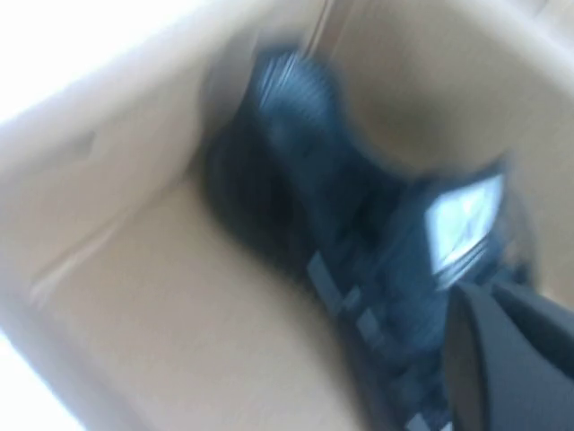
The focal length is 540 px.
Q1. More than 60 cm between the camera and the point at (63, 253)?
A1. no

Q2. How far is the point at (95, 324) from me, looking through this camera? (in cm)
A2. about 26.0 cm

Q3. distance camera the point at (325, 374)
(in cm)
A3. about 26.7 cm

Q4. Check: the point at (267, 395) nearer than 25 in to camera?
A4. yes

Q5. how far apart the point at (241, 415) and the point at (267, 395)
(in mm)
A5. about 15 mm

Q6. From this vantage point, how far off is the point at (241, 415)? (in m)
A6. about 0.255 m

